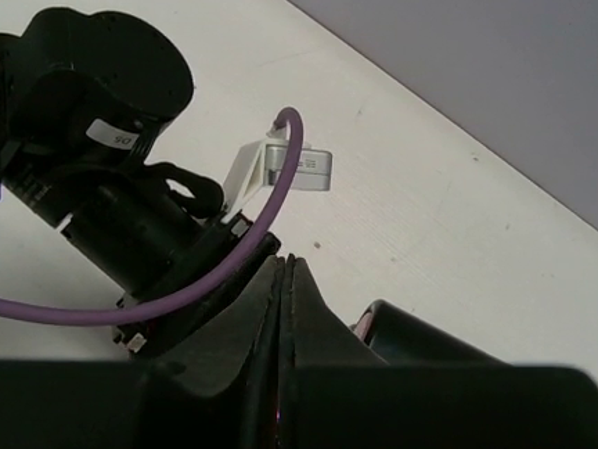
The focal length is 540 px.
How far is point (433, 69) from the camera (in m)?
0.566
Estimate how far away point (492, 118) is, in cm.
56.0
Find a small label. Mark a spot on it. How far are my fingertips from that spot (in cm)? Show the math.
Where the fingertips would meet: at (286, 271), depth ~ 14.9 cm
Small label: at (101, 132), depth ~ 24.2 cm
Ahead = object depth - fingertip depth = 24.2 - 14.9 = 9.3 cm
Right of the fingertips ~ -8.6 cm
Down from the fingertips ~ -5.2 cm
Distance = sqrt(ahead**2 + right**2 + down**2) = sqrt(9.3**2 + (-8.6)**2 + (-5.2)**2) = 13.7 cm
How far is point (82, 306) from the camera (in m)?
0.444
